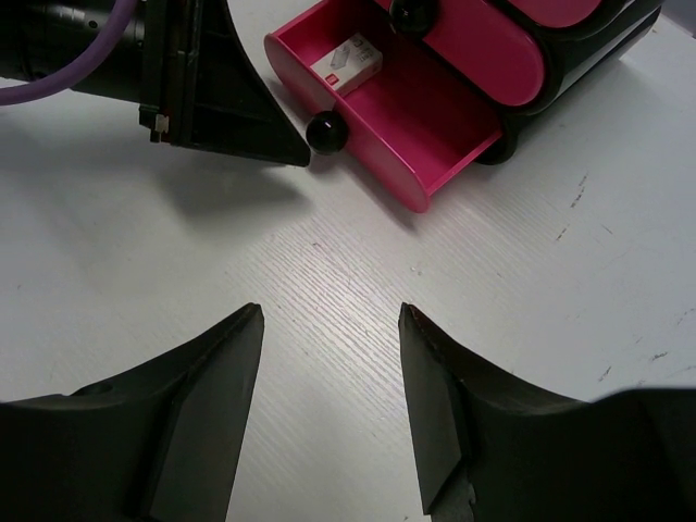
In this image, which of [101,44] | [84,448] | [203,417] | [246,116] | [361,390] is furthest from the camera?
[361,390]

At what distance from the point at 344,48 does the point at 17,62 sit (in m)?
0.211

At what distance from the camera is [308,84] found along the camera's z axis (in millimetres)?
307

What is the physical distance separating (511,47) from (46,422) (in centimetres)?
27.1

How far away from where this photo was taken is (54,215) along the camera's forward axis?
30.3 centimetres

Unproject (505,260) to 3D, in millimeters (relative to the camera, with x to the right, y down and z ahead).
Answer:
(115, -5, 313)

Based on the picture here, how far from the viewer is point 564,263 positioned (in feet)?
1.033

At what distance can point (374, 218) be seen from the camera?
0.318 m

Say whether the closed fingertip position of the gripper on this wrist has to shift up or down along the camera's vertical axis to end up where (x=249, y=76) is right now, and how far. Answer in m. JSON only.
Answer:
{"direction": "up", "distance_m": 0.127}

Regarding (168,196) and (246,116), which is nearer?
(246,116)

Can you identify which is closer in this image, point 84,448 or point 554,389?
point 84,448

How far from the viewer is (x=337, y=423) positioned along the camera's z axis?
26.8 cm

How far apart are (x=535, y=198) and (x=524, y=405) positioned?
300mm

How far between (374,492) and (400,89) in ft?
0.966

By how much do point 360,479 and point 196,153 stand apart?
10.19 inches

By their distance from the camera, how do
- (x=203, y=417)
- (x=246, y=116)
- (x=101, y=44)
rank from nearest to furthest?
(x=203, y=417)
(x=101, y=44)
(x=246, y=116)

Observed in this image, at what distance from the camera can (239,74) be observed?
0.245 m

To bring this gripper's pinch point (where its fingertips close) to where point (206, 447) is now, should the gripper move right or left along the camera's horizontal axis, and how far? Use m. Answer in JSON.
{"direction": "left", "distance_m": 0.025}

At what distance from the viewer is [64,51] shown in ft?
0.722

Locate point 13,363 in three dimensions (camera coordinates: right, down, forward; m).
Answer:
(-0.214, 0.061, 0.269)

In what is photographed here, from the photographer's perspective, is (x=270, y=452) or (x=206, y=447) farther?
(x=270, y=452)

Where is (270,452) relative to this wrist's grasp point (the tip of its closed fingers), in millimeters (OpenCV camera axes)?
(-42, 97, 111)

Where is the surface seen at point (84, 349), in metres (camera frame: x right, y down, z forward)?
(-0.172, 0.053, 0.274)

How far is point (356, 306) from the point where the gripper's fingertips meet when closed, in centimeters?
14.6

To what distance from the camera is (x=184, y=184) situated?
0.318 metres

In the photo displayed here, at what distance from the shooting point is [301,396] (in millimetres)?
273

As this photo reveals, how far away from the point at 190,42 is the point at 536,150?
269 millimetres
